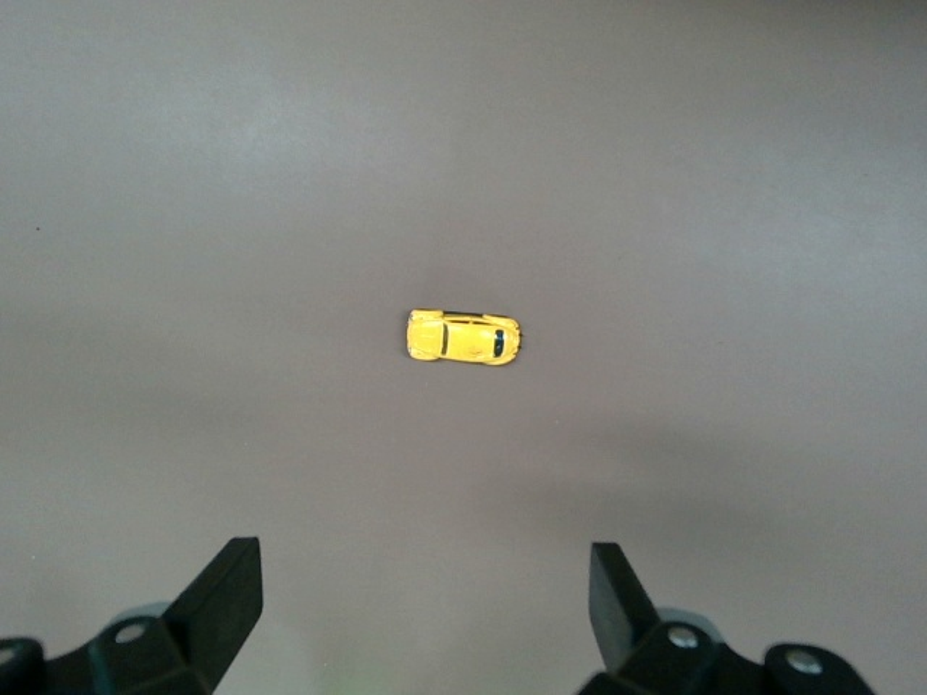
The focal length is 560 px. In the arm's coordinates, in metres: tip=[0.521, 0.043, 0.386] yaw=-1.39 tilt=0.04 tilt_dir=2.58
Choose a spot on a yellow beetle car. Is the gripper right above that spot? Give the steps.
Yellow beetle car: at (484, 339)
Spot straight below the gripper: (462, 358)
Offset right in the picture ≈ 0.020 m
Offset up in the picture ≈ 0.018 m
Picture right, in the arm's axes = (cos(yaw), sin(yaw)) = (cos(-1.39), sin(-1.39)) = (0.180, -0.984)
Picture up, in the arm's axes = (-sin(yaw), cos(yaw)) = (0.984, 0.180)
Move = offset right × picture right + offset up × picture up = 0.020 × (0.180, -0.984) + 0.018 × (0.984, 0.180) = (0.021, -0.016) m
Target = tip + move = (0.521, 0.043) + (0.021, -0.016) = (0.542, 0.027) m
Length of the move = √(0.021² + (-0.016)²) = 0.026 m
Lined up (within 0.02 m)? 0.026 ≥ 0.02, so no
